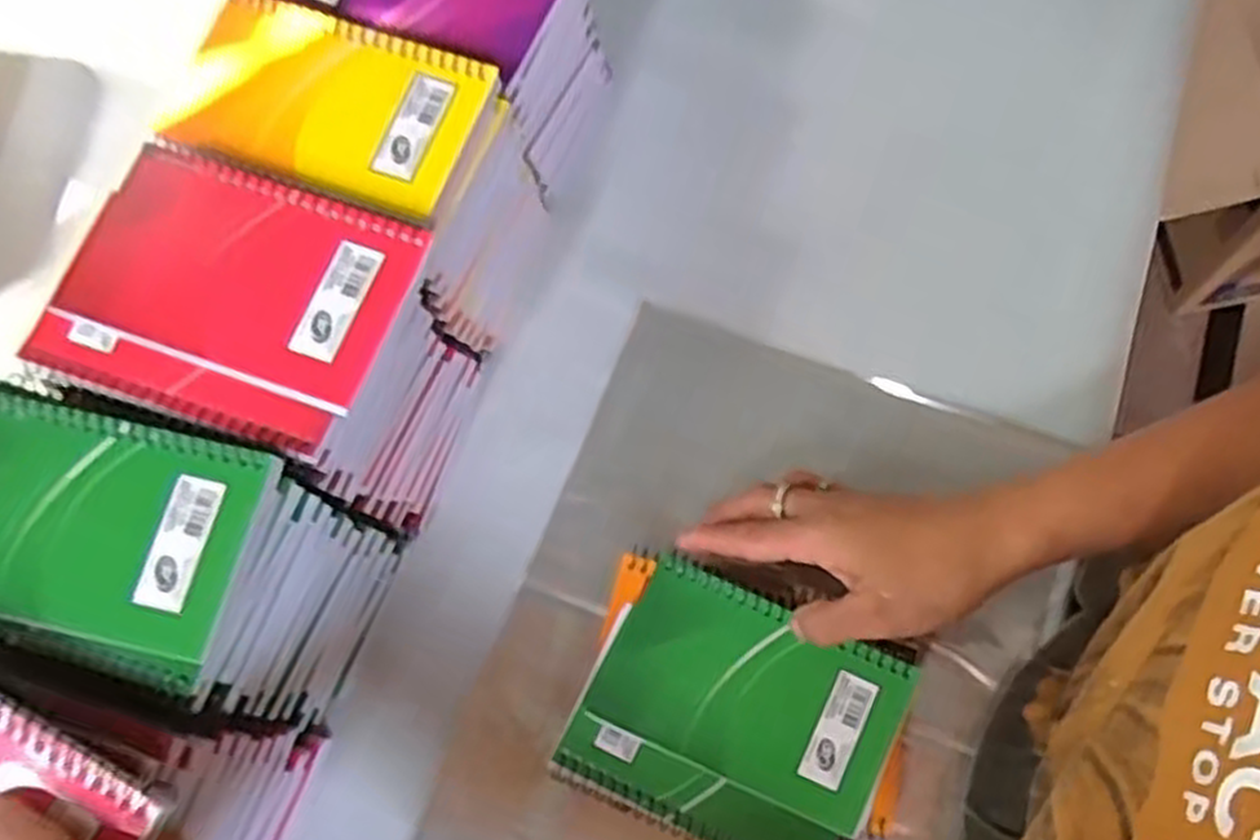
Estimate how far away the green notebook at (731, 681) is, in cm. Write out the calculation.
Endpoints: (608, 602), (899, 747)
Real size: about 14.7 cm
Size in pixels = sqrt((899 - 608)^2 + (747 - 602)^2) = 325 px
Focal length: about 940 px
Distance = focal length * real size / size in pixels = 940 * 14.7 / 325 = 42.5 cm
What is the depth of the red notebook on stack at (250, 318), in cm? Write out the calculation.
Endpoints: (81, 245), (410, 358)
Real size: about 14.0 cm
Size in pixels = sqrt((410 - 81)^2 + (358 - 245)^2) = 348 px
Distance = focal length * real size / size in pixels = 940 * 14.0 / 348 = 37.8 cm
